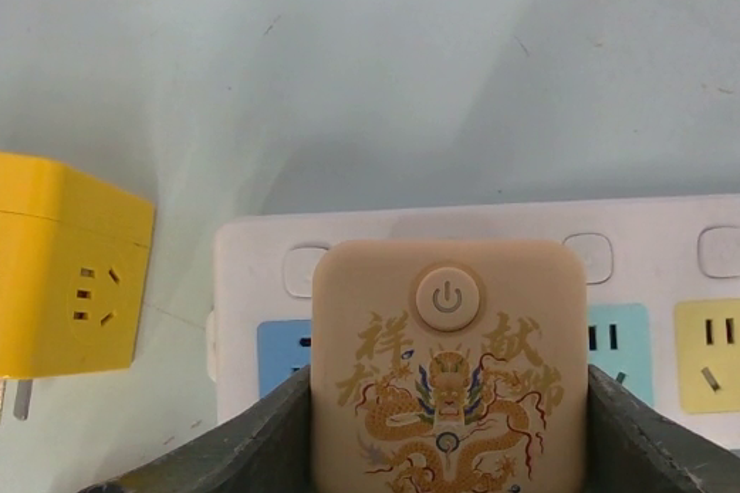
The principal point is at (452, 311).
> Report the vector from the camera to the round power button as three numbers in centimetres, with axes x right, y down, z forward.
(-0.1, -0.3, 12.1)
